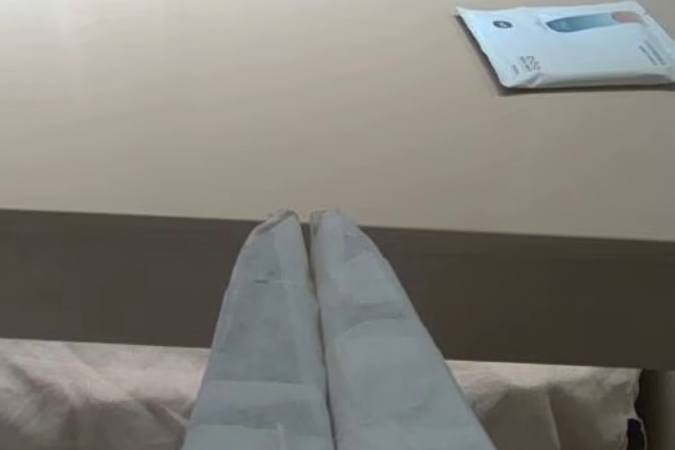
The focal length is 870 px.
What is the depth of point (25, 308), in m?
0.469
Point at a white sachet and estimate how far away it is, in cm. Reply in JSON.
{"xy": [601, 44], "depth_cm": 53.5}
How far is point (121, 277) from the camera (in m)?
0.446
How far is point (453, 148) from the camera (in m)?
0.463
